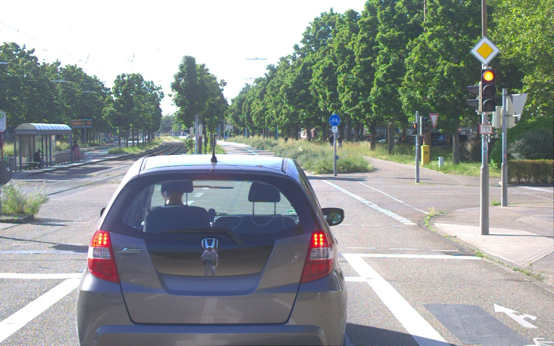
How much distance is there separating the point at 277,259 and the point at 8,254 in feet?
33.0

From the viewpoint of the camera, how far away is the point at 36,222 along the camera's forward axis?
21768mm

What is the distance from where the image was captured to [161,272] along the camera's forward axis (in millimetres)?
5762

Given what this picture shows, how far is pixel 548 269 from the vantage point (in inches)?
536

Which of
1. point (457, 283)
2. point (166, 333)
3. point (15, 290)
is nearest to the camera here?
point (166, 333)

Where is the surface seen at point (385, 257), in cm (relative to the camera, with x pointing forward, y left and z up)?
(1512, -168, -134)

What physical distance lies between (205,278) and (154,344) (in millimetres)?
471

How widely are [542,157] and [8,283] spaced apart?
41.2 metres

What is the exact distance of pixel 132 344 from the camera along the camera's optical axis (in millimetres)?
5698

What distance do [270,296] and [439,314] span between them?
14.0ft

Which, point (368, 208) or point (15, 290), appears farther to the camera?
point (368, 208)

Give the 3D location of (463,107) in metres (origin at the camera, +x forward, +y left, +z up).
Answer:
(54.02, -10.28, 3.35)

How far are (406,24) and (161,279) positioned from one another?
62.6 metres

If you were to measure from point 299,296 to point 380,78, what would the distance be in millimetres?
70388

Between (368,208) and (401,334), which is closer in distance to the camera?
(401,334)

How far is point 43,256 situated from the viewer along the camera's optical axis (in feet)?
48.1

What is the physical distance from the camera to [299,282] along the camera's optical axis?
18.9 ft

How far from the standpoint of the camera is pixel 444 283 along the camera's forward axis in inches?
477

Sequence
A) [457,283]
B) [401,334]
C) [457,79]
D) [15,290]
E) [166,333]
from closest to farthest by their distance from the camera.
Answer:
[166,333] < [401,334] < [15,290] < [457,283] < [457,79]

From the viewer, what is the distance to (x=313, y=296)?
5749 millimetres

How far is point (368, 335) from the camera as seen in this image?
853 cm

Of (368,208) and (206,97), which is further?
(206,97)

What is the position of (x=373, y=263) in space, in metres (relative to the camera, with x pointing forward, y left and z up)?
(14.26, -1.41, -1.34)
